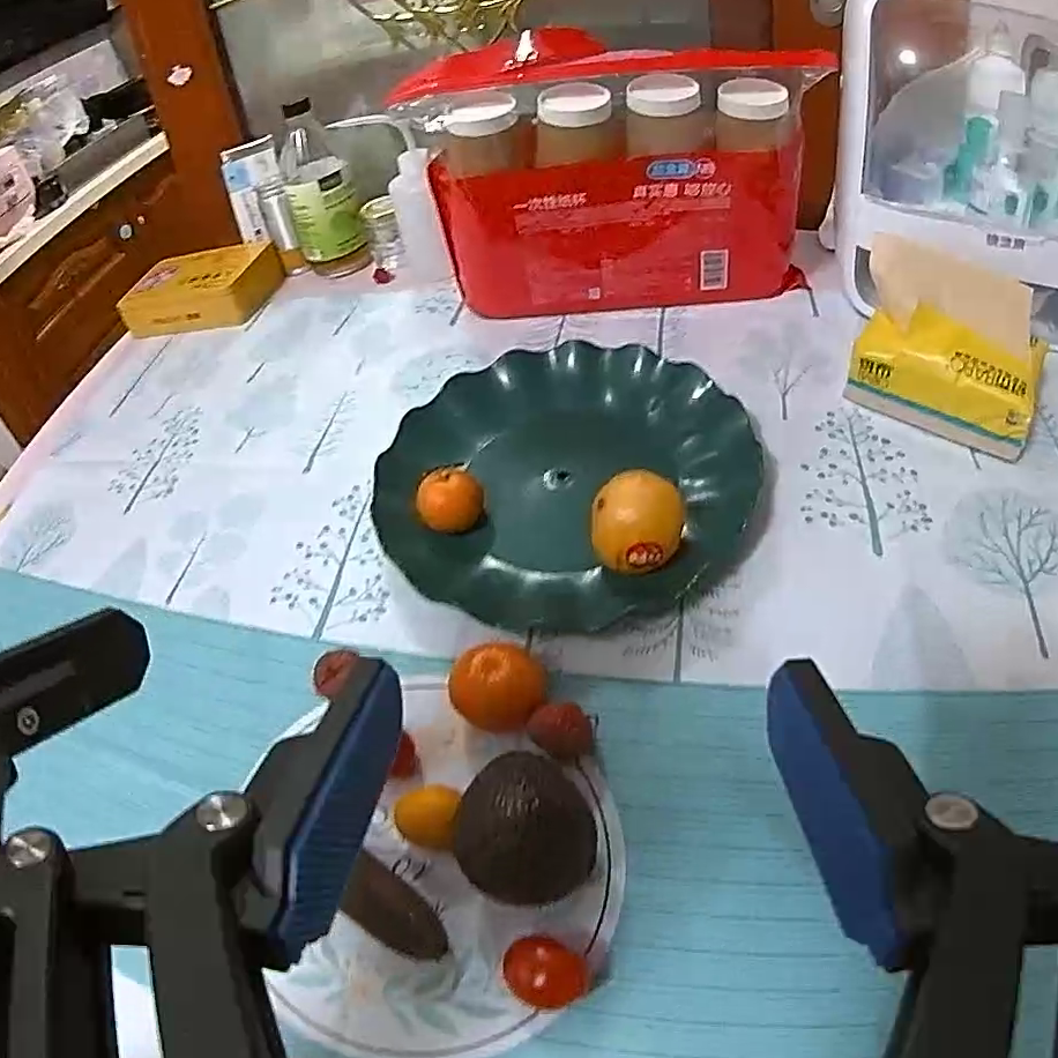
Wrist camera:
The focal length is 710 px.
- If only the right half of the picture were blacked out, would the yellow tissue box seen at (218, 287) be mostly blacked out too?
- No
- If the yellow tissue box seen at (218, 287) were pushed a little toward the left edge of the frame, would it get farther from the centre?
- Yes
